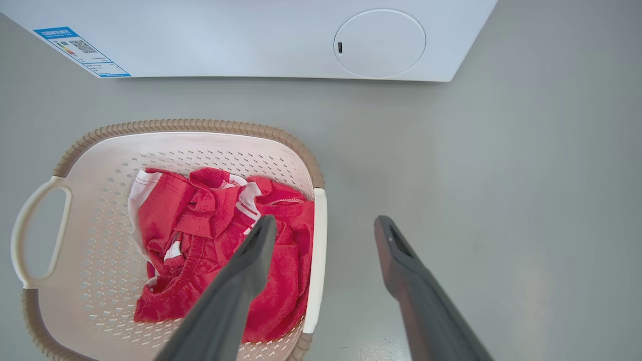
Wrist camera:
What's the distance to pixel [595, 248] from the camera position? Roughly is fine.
21cm
